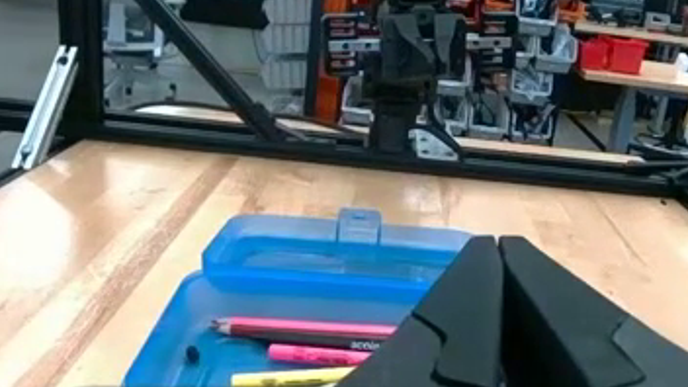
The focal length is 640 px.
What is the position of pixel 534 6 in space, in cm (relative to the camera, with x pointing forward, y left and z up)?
(204.0, -64.5, 63.1)

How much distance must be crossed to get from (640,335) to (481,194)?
633 millimetres

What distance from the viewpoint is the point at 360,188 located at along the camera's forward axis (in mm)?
681

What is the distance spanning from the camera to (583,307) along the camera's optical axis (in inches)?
2.86

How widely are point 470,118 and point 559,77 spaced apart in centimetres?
42.8

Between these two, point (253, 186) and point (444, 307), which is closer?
point (444, 307)

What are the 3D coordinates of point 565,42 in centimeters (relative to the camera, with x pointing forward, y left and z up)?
(205.7, -75.9, 51.8)

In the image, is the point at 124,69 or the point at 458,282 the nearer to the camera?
the point at 458,282

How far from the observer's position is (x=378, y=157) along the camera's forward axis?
0.738 metres

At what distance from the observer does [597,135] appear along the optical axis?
317.9 cm

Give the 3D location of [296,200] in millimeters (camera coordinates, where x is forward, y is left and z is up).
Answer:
(640, 45, -6)

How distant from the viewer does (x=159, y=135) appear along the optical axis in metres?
0.761

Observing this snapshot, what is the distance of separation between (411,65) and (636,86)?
186.9cm

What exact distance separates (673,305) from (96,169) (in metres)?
0.561

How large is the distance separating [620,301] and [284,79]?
7.755ft

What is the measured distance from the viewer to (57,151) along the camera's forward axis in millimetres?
732

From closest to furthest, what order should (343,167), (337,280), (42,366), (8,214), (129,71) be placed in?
1. (42,366)
2. (337,280)
3. (8,214)
4. (343,167)
5. (129,71)

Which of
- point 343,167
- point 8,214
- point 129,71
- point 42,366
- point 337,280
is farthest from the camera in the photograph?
point 129,71

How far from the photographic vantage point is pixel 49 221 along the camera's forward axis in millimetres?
559

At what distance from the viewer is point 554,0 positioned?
6.689 feet

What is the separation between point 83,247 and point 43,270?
1.65 inches

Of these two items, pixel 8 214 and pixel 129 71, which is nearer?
pixel 8 214

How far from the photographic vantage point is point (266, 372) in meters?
0.383
